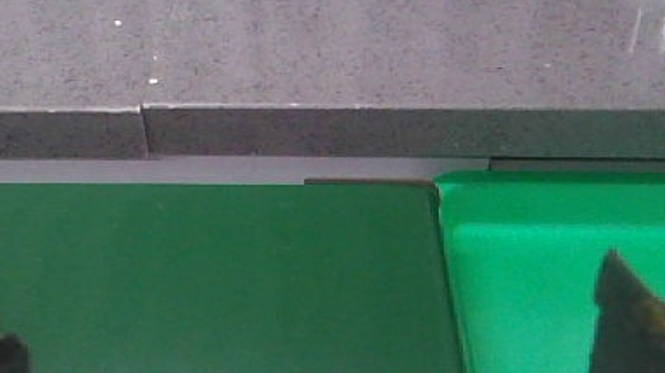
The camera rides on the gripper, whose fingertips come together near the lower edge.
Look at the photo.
**Question:** What's the left-right separation from the fingertips to the bright green board seen at column 173, row 290 (millimetres)?
**Answer:** 62 to the left

**Question:** Estimate depth: the bright green board seen at column 173, row 290. (in millimetres)
**Answer:** 438

